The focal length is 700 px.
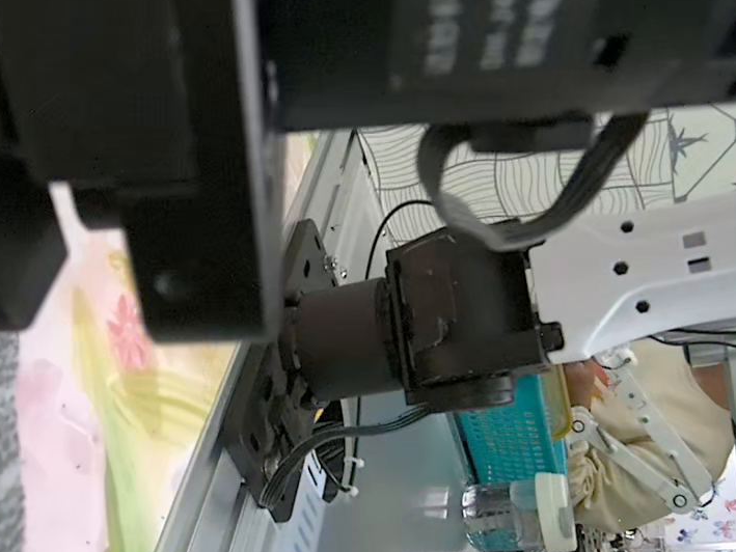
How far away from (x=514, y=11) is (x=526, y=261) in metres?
0.283

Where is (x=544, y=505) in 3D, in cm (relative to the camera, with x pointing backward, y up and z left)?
(-78.8, -23.8, -18.6)

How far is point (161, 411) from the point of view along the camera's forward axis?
0.284 meters

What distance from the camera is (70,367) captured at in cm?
23.4

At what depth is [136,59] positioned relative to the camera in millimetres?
66

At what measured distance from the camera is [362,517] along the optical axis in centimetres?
49.5

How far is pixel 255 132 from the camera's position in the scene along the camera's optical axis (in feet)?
0.235

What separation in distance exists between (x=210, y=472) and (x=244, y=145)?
26.7 cm

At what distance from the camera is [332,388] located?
392 mm

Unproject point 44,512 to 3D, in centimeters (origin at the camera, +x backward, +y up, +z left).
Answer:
(-20.9, -7.2, 10.6)

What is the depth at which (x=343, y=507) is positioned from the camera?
46.4cm

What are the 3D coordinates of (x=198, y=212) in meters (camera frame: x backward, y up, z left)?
(-0.076, 0.007, 0.019)

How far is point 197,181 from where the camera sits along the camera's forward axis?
0.241 feet

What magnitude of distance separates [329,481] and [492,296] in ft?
0.549

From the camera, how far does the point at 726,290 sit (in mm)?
335
